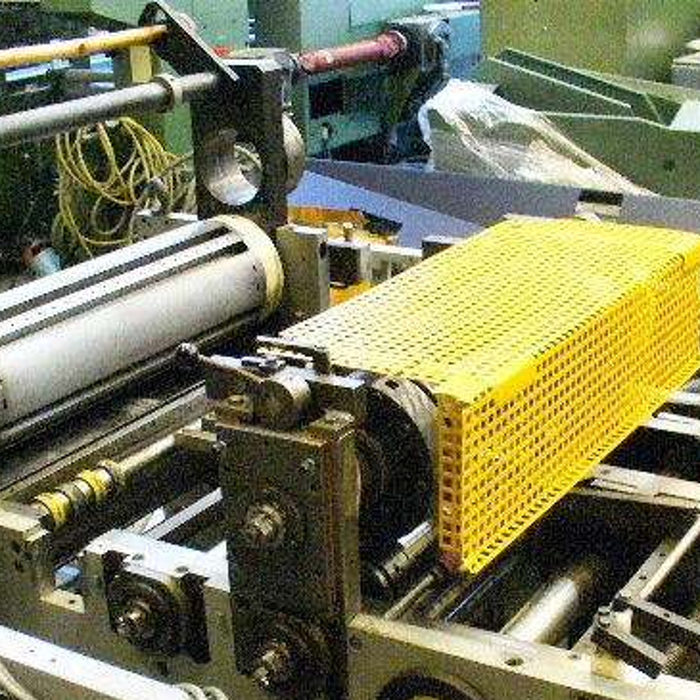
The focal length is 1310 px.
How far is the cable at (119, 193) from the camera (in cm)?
300.0
